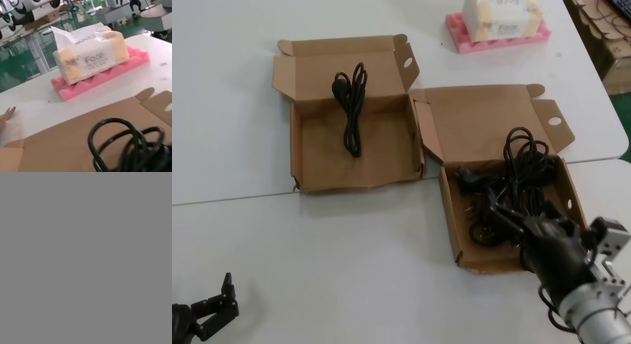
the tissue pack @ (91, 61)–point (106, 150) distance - 0.299 meters
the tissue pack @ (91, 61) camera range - 0.594 meters
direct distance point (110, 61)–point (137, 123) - 0.243 meters
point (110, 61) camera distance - 0.606 meters
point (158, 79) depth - 0.548 meters
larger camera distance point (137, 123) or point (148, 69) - point (148, 69)
